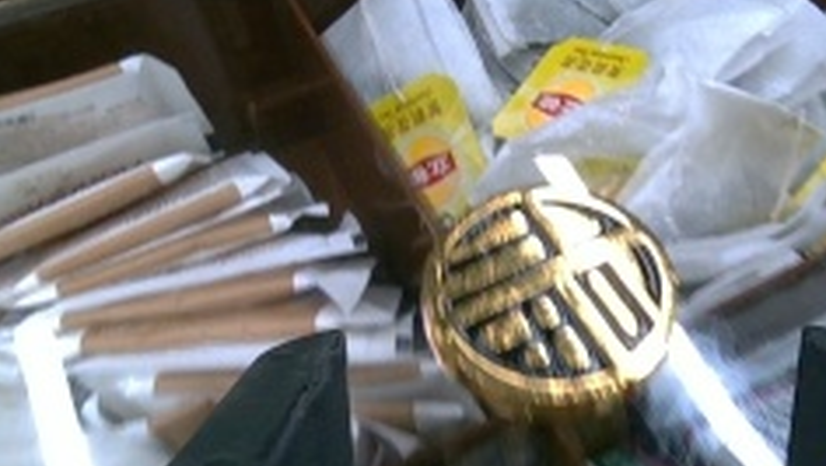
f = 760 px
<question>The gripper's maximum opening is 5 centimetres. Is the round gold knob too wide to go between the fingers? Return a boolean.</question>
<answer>False</answer>
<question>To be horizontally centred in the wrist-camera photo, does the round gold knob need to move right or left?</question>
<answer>left</answer>
